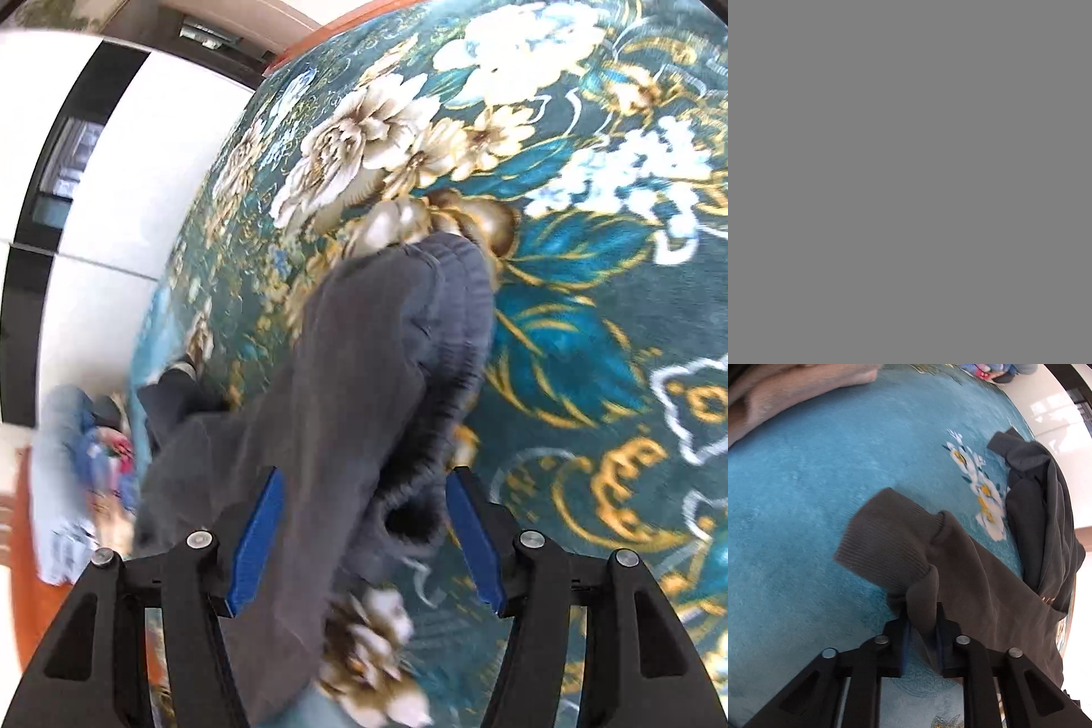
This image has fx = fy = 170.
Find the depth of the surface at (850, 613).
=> approximately 11.2 centimeters
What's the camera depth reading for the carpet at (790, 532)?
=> approximately 10.0 centimeters
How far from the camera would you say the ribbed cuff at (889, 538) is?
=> approximately 10.8 centimeters
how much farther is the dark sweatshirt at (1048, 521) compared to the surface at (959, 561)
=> approximately 7.4 centimeters
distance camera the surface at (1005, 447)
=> approximately 26.5 centimeters
